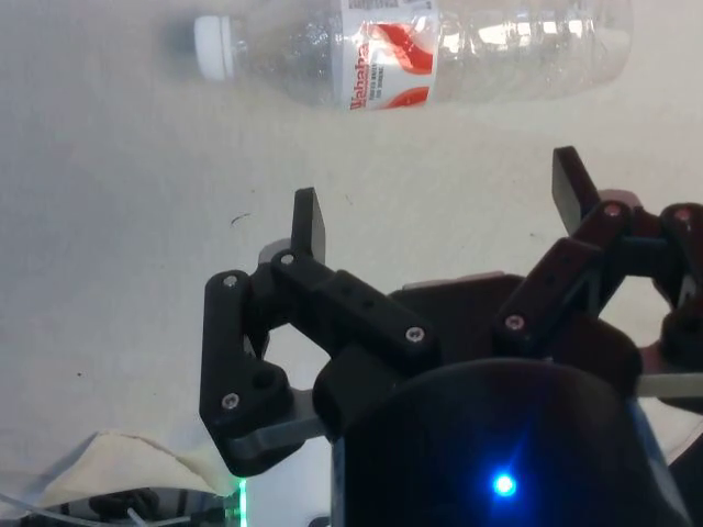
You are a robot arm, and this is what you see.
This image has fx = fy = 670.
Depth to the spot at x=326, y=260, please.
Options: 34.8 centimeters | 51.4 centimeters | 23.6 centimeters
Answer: 51.4 centimeters
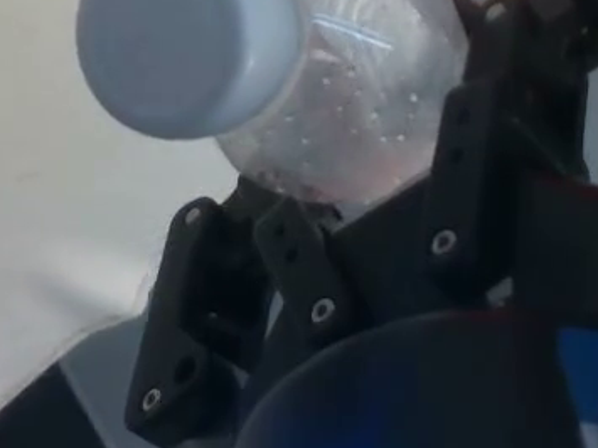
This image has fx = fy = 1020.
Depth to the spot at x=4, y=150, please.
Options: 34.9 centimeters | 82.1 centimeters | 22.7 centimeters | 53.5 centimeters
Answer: 53.5 centimeters
